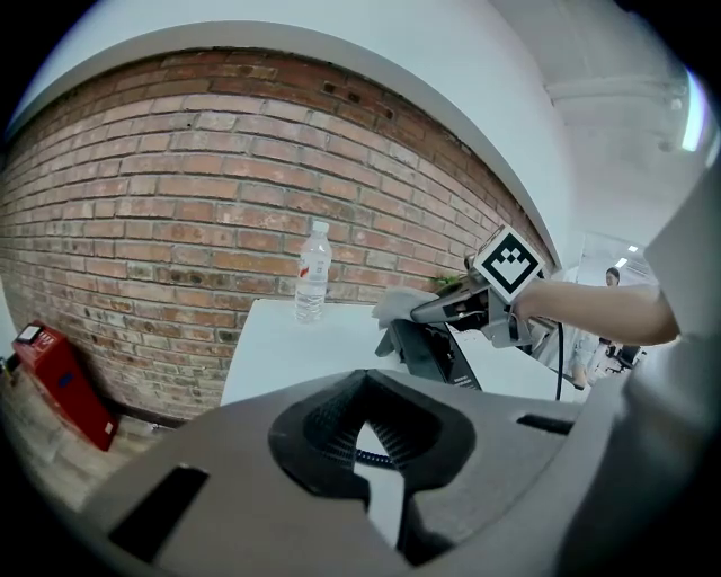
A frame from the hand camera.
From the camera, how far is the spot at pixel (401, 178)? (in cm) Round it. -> 48 cm from the camera.
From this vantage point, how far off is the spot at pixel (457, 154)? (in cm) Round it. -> About 52 cm from the camera.
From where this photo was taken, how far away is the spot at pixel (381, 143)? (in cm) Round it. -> 42 cm, roughly.
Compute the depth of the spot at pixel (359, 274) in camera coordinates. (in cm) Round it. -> The spot at pixel (359, 274) sits about 54 cm away.
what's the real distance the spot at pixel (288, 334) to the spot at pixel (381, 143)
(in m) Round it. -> That's roughly 0.57 m.
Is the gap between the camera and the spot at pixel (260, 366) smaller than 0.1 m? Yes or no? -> No
